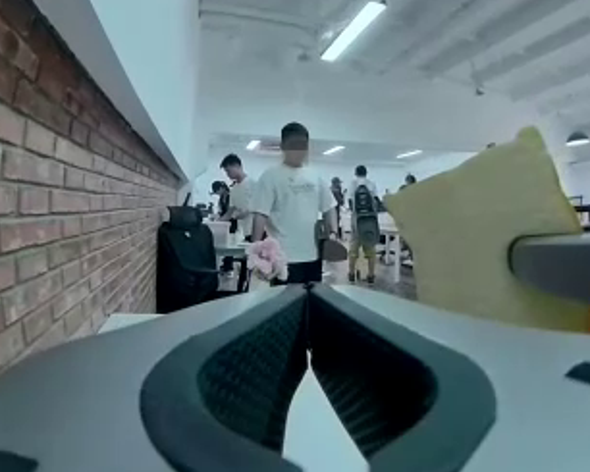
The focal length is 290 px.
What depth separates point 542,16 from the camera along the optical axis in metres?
2.15

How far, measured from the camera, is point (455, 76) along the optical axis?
12.537 feet

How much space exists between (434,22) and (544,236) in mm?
3925

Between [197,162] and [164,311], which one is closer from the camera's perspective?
[164,311]

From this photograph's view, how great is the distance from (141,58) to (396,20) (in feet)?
11.07

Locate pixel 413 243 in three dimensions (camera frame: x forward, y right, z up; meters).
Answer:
(0.192, 0.080, -0.008)

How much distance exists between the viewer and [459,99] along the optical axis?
4167mm

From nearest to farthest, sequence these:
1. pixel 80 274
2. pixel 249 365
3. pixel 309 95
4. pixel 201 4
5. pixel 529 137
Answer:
1. pixel 249 365
2. pixel 529 137
3. pixel 80 274
4. pixel 201 4
5. pixel 309 95

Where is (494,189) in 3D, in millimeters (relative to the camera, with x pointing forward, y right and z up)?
(147, 116, 21)

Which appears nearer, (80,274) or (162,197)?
(80,274)

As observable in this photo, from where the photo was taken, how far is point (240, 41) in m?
2.80

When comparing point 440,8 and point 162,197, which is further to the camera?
point 440,8

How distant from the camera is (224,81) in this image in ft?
10.60

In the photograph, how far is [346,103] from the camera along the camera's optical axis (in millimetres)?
3793

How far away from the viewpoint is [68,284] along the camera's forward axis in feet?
2.02

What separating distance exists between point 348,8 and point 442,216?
2732mm

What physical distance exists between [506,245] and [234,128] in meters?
3.66

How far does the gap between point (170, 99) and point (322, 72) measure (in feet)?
10.12

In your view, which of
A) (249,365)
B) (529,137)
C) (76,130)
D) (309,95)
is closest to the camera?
(249,365)

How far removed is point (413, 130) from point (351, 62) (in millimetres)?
1449

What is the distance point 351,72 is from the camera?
3.68 meters

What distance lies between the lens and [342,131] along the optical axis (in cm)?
387.8

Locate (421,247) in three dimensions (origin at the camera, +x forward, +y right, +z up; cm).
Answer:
(18.9, 8.4, -1.0)
